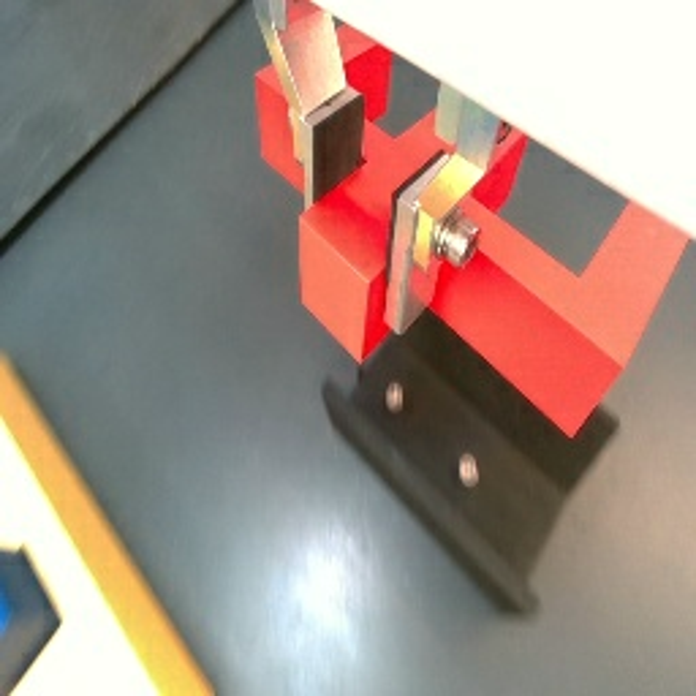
| the point at (319, 485) depth (centimeters) | 25 |
| viewer distance to the point at (691, 330) (centimeters) | 25 |
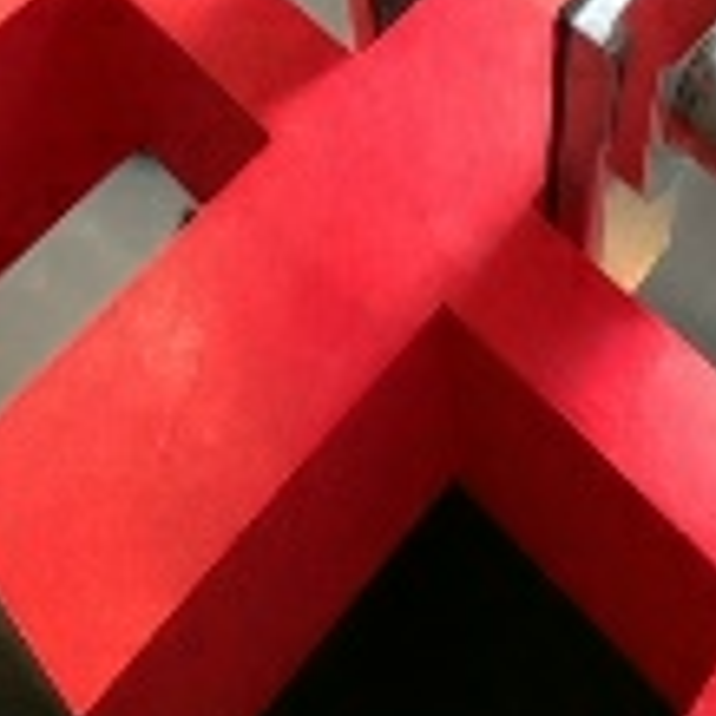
| the point at (561, 377) depth (centimeters) | 11 |
| viewer distance to the point at (154, 3) (centimeters) | 15 |
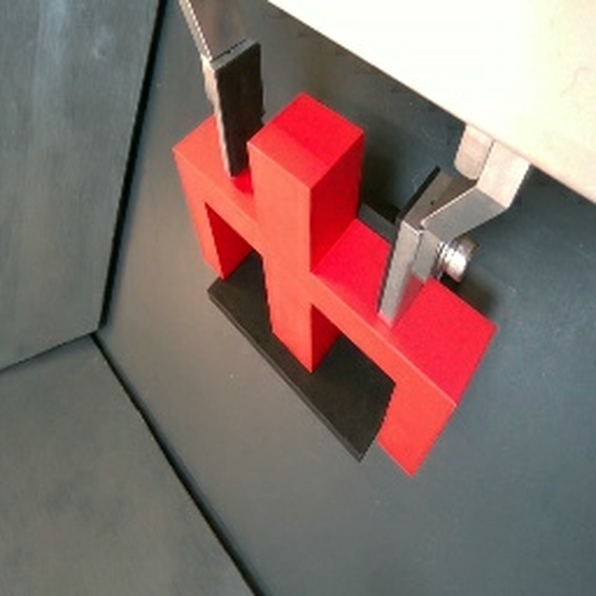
| the point at (215, 569) depth (centimeters) | 28 |
| viewer distance to the point at (36, 215) (centimeters) | 32 |
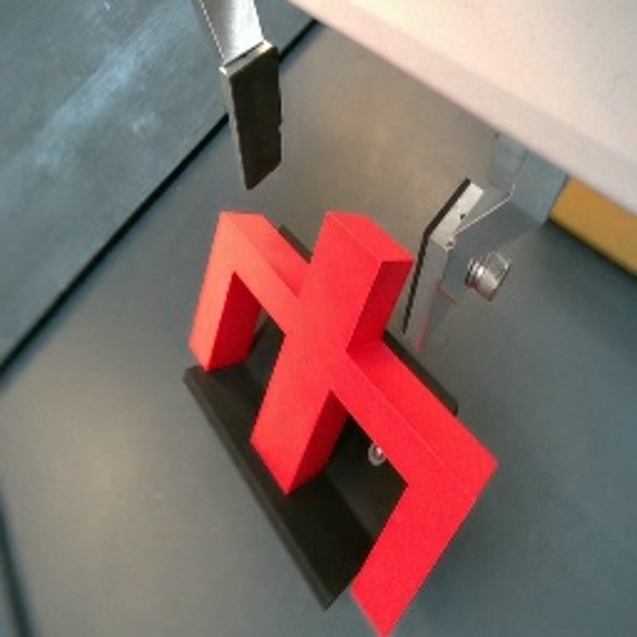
| the point at (312, 289) depth (centimeters) | 17 |
| viewer distance to the point at (100, 404) (centimeters) | 27 |
